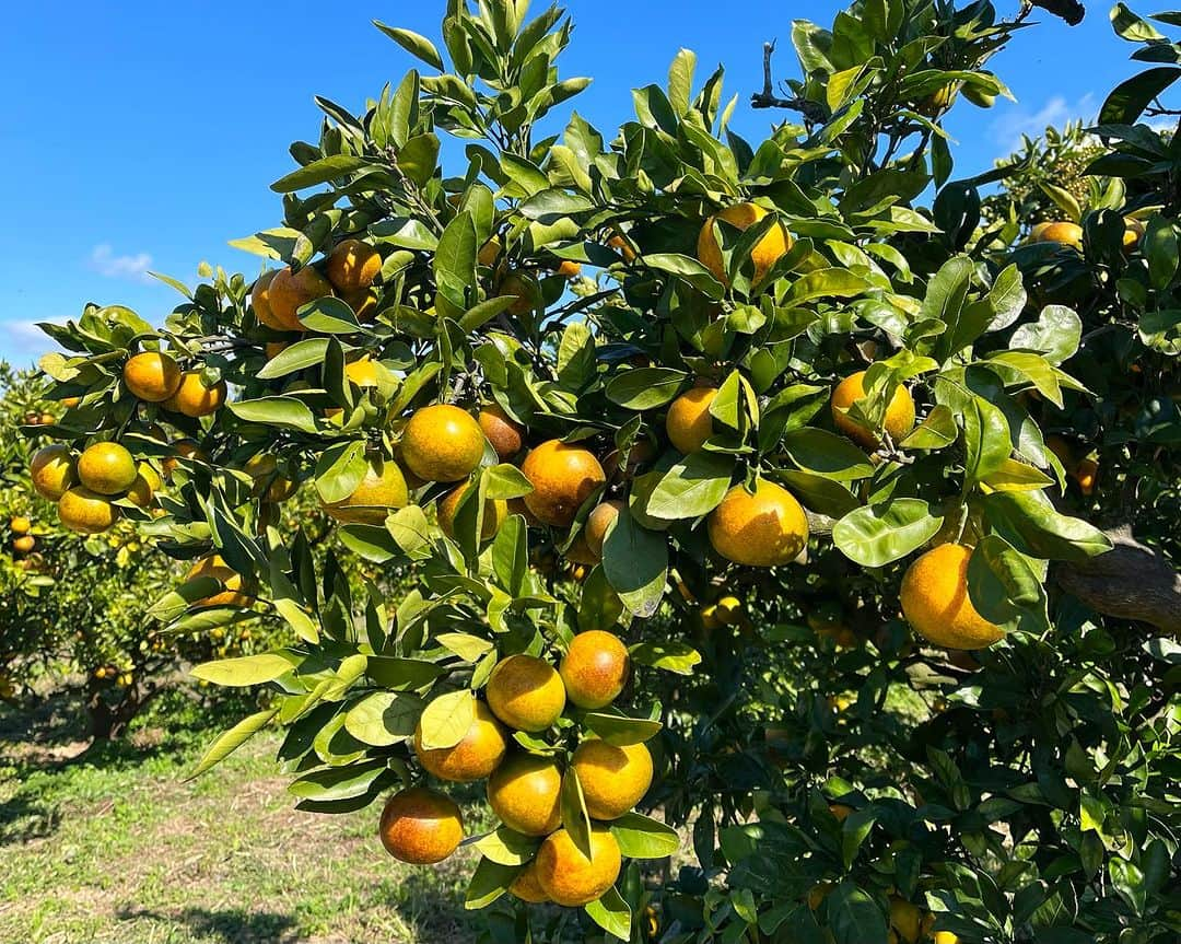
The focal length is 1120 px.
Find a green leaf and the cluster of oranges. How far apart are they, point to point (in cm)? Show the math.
Green leaf: pixel (885, 531), depth ≈ 74.0 cm
Cluster of oranges: pixel (531, 774), depth ≈ 80.5 cm
Gap across the image ≈ 29.6 cm
Depth gap = 80.5 - 74.0 = 6.5 cm
Total distance = √(gap across the image² + depth gap²) = √(29.6² + 6.5²) = 30.3 cm
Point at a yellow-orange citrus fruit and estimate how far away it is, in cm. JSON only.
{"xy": [945, 601], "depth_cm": 76.4}
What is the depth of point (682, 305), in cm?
86.4
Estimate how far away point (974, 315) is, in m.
0.797
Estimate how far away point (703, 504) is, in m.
0.795
